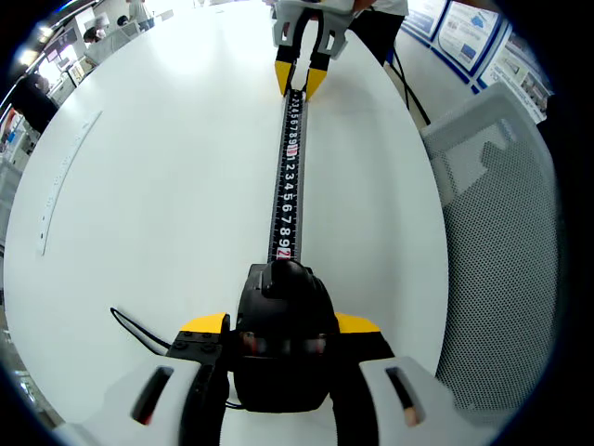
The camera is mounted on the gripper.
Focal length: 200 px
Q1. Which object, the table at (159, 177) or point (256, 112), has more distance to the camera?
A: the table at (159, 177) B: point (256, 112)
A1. B

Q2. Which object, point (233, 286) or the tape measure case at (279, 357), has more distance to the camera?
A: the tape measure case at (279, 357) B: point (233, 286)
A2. B

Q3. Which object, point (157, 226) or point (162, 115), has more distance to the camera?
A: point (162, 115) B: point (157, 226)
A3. A

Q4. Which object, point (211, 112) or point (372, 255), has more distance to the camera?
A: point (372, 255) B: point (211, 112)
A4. B

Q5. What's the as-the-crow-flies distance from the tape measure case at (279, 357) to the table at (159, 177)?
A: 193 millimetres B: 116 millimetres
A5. A

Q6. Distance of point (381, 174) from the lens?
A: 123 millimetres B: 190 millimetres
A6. B

